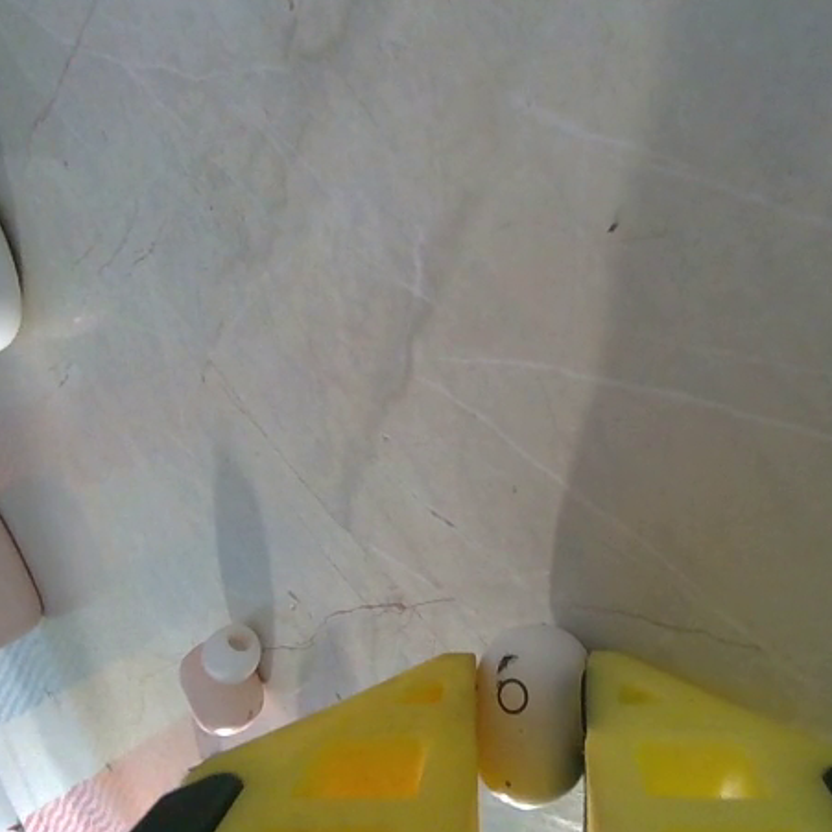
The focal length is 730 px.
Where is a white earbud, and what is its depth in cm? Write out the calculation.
Pixel: (528, 720)
Endpoints: (527, 807), (533, 626)
Size in the image = √((533 - 527)² + (807 - 626)²) = 181 px
Real size ≈ 2.1 cm
Depth = focal length · real size / size in the image = 730 · 2.1 / 181 = 8.5 cm
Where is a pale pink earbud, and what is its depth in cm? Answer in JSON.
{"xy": [220, 677], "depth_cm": 15.6}
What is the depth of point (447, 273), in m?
0.09
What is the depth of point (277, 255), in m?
0.11
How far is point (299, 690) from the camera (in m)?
0.16
